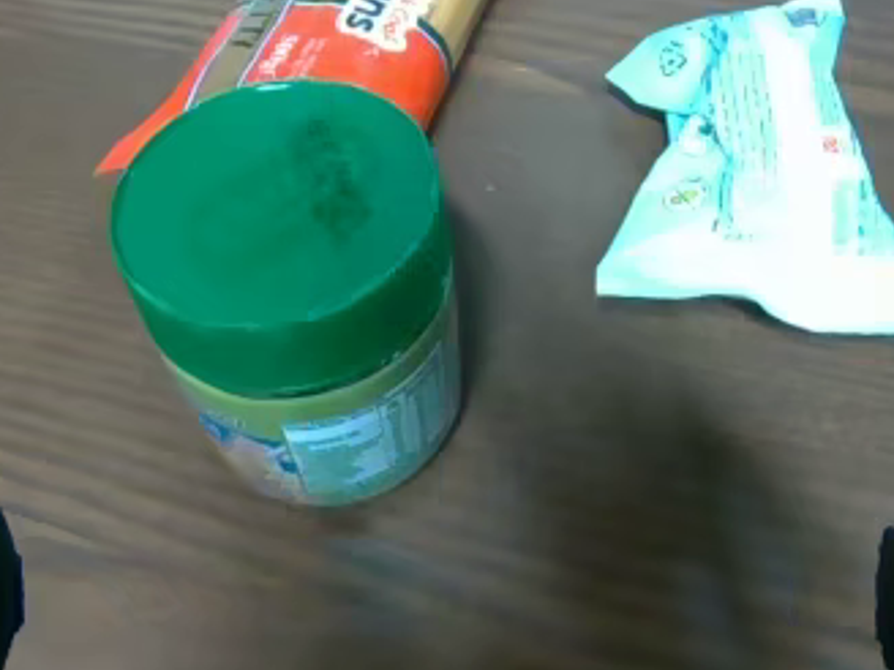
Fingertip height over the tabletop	11.4 cm
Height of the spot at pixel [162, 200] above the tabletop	8.3 cm
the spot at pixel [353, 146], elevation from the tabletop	8.2 cm
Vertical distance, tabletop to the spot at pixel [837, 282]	2.5 cm
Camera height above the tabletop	20.9 cm
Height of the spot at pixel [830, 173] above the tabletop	3.9 cm
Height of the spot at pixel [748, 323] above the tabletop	0.0 cm
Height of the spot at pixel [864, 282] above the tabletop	2.5 cm
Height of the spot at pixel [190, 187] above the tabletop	8.3 cm
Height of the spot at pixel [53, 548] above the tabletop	0.0 cm
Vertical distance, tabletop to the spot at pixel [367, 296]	8.0 cm
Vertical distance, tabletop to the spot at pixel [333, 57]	3.6 cm
